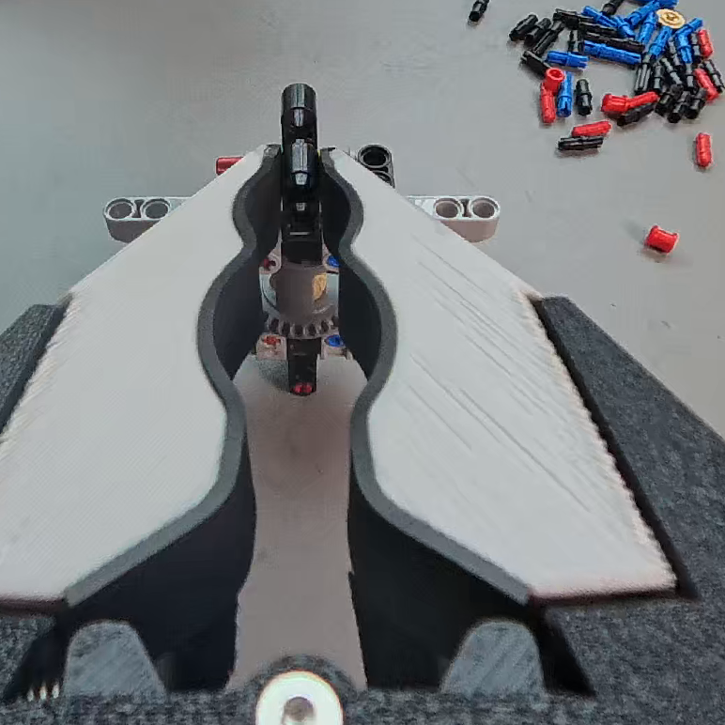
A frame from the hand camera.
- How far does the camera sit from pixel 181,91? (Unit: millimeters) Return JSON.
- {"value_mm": 259}
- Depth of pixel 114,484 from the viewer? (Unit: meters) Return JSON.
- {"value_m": 0.074}
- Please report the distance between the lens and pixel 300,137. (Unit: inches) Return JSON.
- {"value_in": 5.6}
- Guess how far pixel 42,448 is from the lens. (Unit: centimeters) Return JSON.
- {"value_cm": 7.6}
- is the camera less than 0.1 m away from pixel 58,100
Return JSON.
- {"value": false}
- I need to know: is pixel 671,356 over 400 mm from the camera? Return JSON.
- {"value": false}
